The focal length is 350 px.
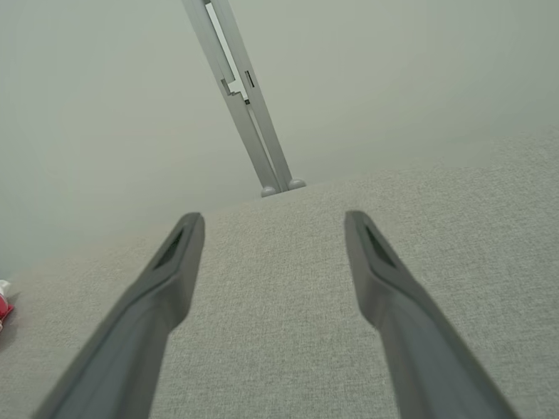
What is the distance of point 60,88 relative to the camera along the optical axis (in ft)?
2.447

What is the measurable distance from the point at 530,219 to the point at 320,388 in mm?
211

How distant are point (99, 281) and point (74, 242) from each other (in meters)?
0.635

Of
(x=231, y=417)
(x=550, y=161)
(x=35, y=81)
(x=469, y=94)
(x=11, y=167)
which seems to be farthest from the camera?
(x=11, y=167)

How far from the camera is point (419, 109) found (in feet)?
2.275

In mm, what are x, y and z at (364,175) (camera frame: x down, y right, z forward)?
(-44, 108, 450)

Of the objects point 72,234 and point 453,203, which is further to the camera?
point 72,234

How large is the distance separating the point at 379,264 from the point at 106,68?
0.801 m

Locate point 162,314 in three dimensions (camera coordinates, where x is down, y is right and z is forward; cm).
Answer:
(2.4, -2.6, 7.9)

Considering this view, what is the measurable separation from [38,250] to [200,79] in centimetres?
73.3

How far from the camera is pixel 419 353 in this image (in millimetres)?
69

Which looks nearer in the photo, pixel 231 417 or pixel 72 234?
pixel 231 417

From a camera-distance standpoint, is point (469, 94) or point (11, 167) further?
point (11, 167)

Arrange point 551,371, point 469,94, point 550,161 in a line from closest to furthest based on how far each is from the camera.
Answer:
point 551,371
point 550,161
point 469,94

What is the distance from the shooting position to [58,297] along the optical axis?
44.5 cm

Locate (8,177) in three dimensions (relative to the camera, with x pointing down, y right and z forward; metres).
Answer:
(-0.084, -0.712, 0.881)

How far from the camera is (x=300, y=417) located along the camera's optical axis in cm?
21.8

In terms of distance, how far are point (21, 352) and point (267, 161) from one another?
0.562 metres

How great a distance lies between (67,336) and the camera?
36.5 centimetres

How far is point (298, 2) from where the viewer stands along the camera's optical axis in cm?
62.1

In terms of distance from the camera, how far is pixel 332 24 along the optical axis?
0.633 metres

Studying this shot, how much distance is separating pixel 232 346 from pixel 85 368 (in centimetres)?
23.1

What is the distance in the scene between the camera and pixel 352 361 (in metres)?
0.236
